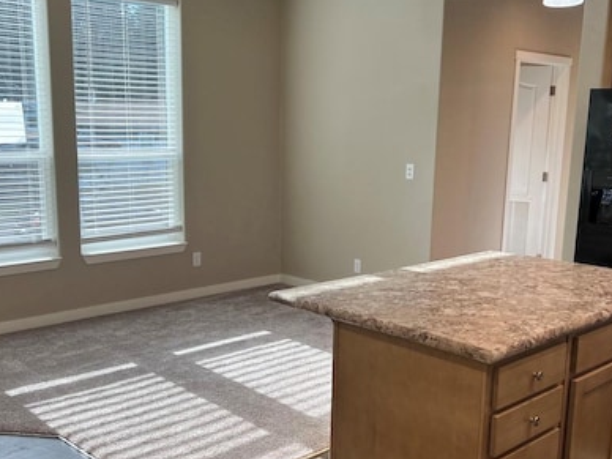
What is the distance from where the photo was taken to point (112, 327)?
5.20 meters

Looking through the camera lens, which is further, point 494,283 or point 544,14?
point 544,14

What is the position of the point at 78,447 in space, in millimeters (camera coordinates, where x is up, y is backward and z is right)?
(-992, -3295, -1035)

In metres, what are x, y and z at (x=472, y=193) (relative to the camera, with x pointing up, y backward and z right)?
(0.29, -5.69, 1.32)

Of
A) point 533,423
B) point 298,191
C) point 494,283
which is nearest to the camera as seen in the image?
point 533,423

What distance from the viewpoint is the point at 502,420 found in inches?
79.1

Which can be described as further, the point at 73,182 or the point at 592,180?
the point at 73,182

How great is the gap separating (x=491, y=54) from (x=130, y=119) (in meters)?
2.81

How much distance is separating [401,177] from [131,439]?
3.06 m

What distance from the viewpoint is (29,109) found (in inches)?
199

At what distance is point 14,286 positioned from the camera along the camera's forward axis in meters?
5.07

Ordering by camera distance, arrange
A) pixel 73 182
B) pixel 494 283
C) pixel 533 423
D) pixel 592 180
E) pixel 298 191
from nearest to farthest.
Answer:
pixel 533 423, pixel 494 283, pixel 592 180, pixel 73 182, pixel 298 191

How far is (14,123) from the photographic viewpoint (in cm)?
498

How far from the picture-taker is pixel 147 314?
18.3 feet

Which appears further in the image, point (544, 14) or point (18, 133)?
point (544, 14)

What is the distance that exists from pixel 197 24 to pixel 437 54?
1937 millimetres

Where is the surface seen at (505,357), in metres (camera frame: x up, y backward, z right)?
(-0.34, -1.89, 0.53)

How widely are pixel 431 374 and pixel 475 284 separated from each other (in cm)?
63

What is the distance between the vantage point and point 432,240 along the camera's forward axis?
5.44 meters

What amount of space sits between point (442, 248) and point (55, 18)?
3.19 metres

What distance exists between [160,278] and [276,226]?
127cm

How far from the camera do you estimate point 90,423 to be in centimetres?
355

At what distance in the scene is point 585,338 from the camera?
2.31 metres
